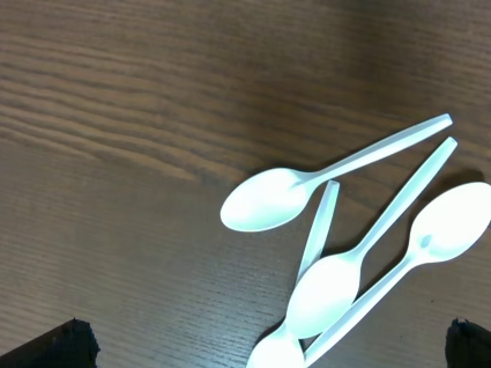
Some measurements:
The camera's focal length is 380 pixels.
Looking at the image, does the white handle at (400, 140) sit to the right of the end effector?
Yes.
How far forward of the tool tip is the white handle at (400, 140), along the tool axis?
17.7 cm or so.
